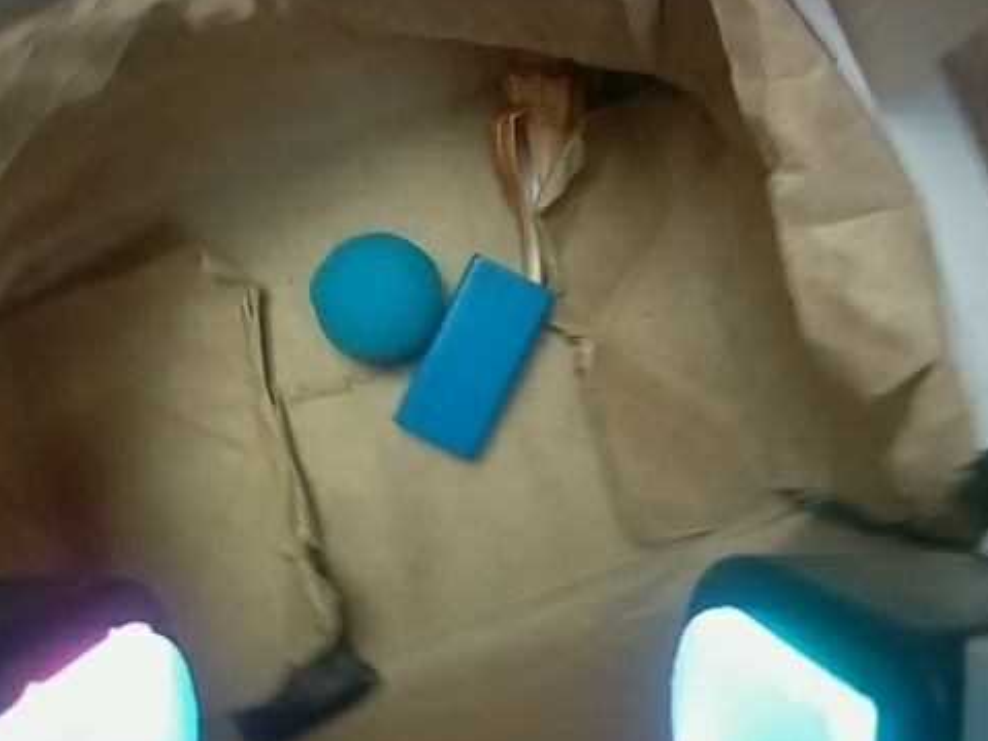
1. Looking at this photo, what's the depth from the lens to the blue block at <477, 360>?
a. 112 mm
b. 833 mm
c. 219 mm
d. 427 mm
c
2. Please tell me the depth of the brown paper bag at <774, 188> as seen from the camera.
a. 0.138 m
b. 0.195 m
a
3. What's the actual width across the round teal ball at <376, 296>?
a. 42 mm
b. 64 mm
a
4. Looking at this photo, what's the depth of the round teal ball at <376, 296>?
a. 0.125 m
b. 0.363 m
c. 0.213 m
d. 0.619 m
c
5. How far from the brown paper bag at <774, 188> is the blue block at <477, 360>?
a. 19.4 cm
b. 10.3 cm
b
